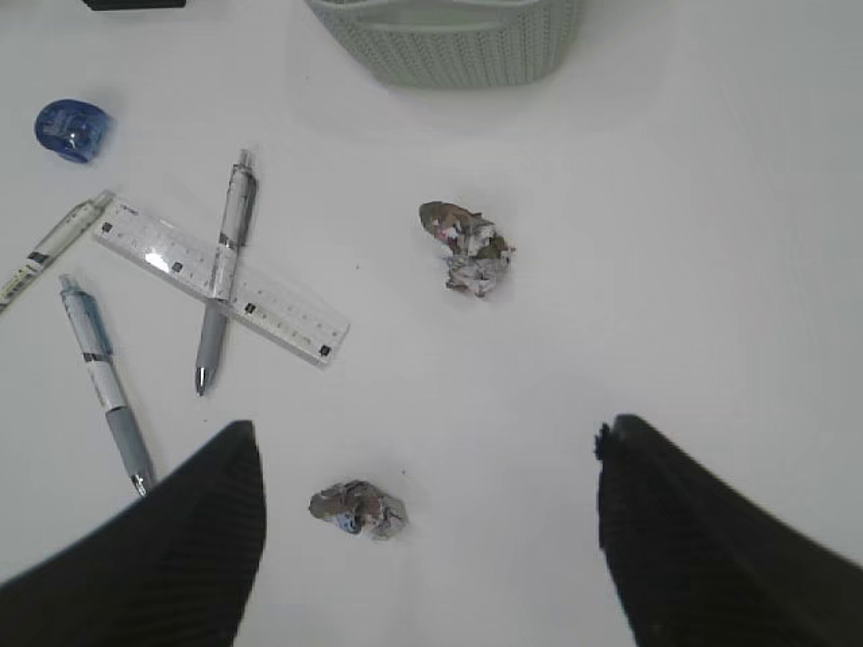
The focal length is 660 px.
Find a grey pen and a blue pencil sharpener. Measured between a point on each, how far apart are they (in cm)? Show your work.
Grey pen: pixel (244, 185), depth: about 39.8 cm
Blue pencil sharpener: pixel (73, 127), depth: about 41.9 cm
Offset across the image: about 12.0 cm
Depth offset = 41.9 - 39.8 = 2.1 cm
Distance = sqrt(offset across the image^2 + depth offset^2) = sqrt(12.0^2 + 2.1^2) = 12.2 cm
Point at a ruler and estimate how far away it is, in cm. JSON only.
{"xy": [289, 317], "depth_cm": 37.7}
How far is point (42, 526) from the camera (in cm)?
38.3
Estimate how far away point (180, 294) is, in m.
0.397
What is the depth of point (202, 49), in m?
0.436
